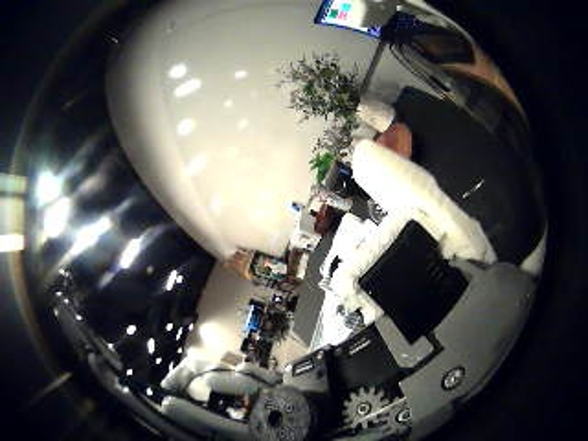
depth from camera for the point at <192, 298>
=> The camera is 4172 mm from the point at <192, 298>.
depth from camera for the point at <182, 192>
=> The camera is 1850 mm from the point at <182, 192>.
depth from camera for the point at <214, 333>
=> The camera is 3828 mm from the point at <214, 333>.
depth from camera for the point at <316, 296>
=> The camera is 622 mm from the point at <316, 296>.
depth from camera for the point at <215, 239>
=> The camera is 3031 mm from the point at <215, 239>.
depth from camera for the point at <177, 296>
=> The camera is 3367 mm from the point at <177, 296>.
